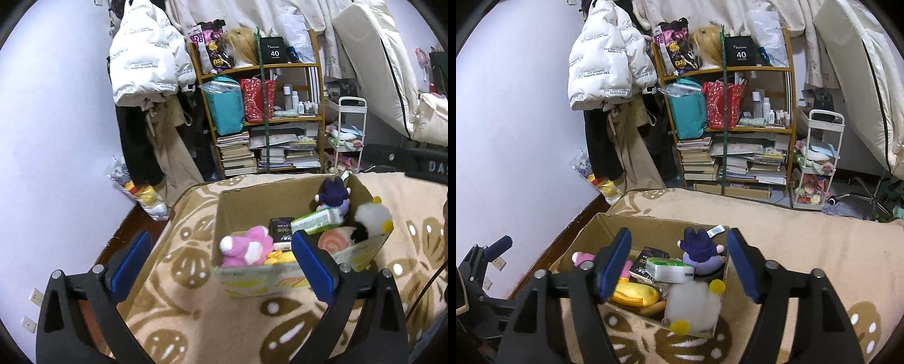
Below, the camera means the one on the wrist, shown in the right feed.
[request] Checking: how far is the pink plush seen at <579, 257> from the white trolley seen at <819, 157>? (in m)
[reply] About 0.932 m
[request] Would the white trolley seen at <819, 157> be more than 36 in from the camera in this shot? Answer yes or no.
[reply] No
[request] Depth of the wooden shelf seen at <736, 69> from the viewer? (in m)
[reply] About 0.648 m
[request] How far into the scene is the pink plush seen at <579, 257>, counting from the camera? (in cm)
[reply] About 22.3 cm
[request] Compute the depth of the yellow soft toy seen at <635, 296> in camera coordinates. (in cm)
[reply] About 20.2 cm
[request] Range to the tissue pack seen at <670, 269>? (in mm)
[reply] About 202 mm
